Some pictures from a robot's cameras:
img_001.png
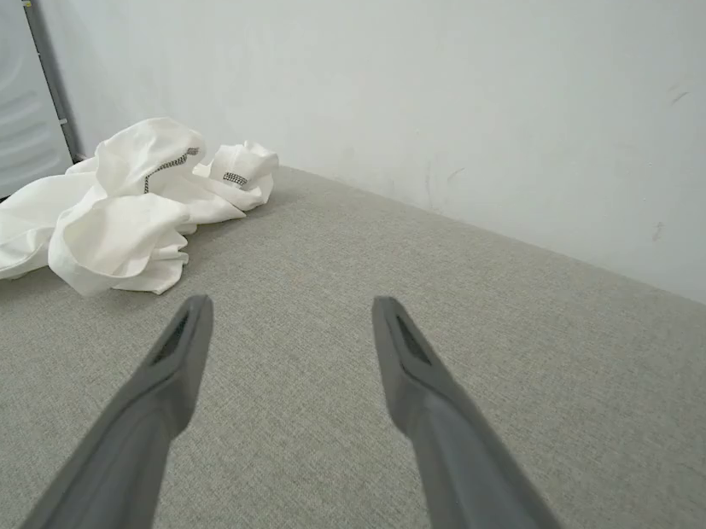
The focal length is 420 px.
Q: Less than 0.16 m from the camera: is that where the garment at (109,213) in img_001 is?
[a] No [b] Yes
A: a
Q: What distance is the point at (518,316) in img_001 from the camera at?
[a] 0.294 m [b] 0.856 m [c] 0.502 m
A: a
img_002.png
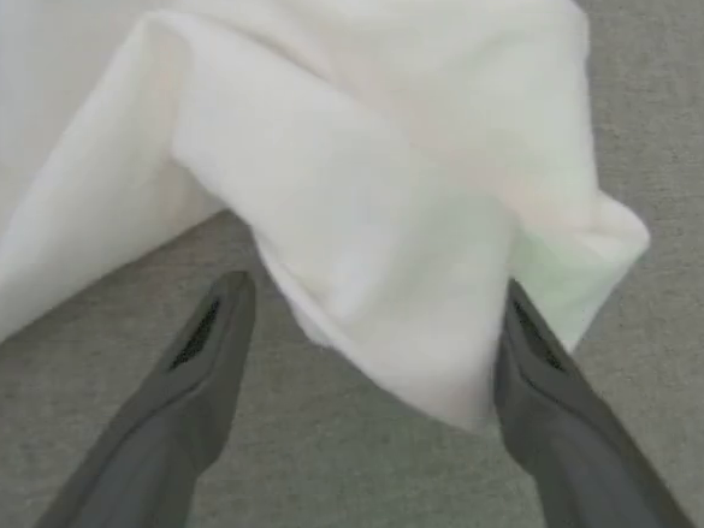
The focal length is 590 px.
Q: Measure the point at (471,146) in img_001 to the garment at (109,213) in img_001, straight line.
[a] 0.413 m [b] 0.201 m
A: a
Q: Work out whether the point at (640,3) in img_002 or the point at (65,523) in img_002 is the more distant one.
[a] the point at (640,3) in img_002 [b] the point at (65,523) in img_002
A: a
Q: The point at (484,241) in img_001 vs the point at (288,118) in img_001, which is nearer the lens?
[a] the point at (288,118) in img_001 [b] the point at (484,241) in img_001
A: b
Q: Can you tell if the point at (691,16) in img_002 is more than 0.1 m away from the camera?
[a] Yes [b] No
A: a
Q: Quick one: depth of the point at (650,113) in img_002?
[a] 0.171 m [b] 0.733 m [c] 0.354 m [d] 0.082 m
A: a
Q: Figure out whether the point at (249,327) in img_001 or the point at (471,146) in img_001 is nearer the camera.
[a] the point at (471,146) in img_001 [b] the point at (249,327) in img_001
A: b
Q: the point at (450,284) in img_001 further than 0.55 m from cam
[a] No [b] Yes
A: a
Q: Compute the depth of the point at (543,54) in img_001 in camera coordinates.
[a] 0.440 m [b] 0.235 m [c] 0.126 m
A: a
